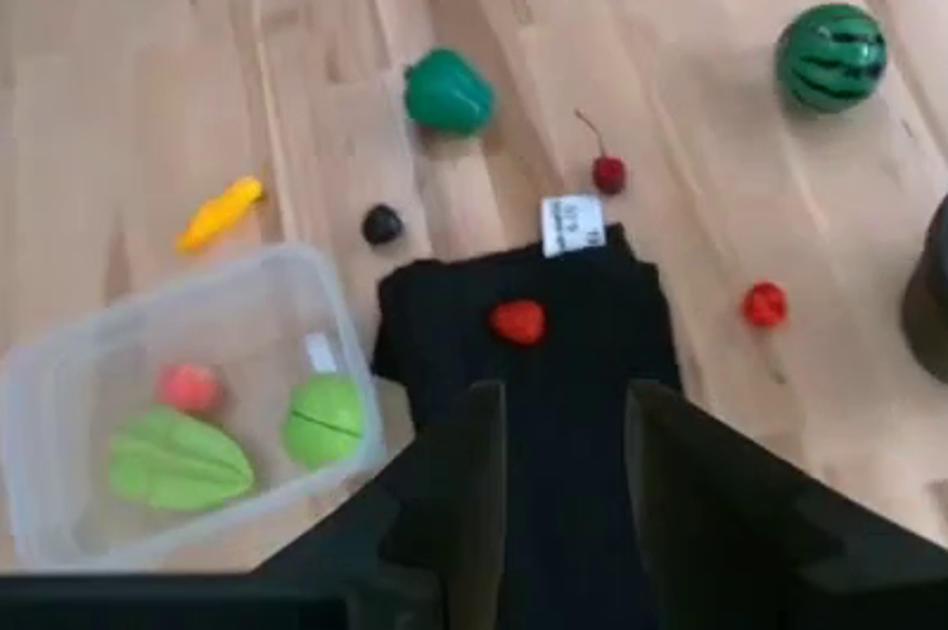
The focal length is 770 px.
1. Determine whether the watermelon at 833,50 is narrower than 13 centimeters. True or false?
true
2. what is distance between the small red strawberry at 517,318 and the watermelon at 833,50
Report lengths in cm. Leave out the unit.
23
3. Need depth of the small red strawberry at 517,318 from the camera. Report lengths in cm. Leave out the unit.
42
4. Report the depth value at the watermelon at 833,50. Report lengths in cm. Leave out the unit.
43
